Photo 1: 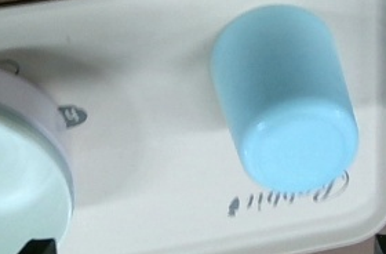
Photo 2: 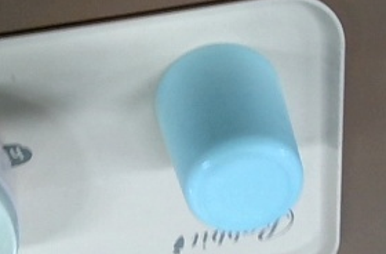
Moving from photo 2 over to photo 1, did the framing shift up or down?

Down

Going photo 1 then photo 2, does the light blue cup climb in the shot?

No

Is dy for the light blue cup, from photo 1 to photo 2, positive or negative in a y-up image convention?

Negative

